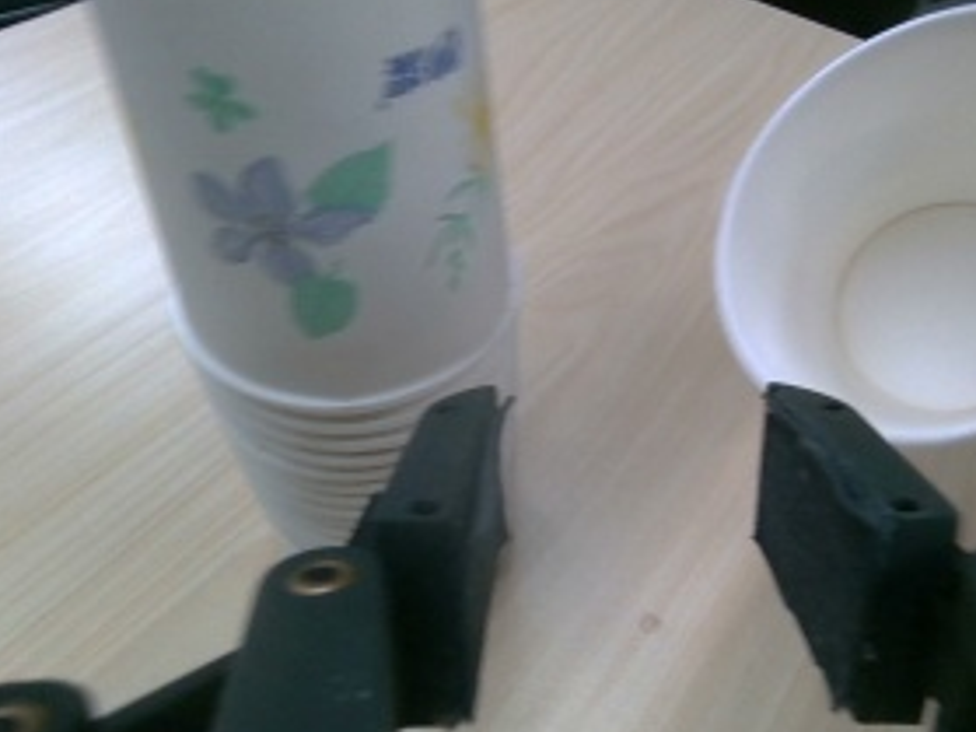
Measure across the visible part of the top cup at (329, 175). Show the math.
True size ~ 5.5 cm
Opposite edges: (147, 198), (491, 156)
Size in pixels = sqrt((491 - 147)**2 + (198 - 156)**2) = 347 px
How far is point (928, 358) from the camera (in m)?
0.142
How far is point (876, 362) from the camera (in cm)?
14.7
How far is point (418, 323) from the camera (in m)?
0.137
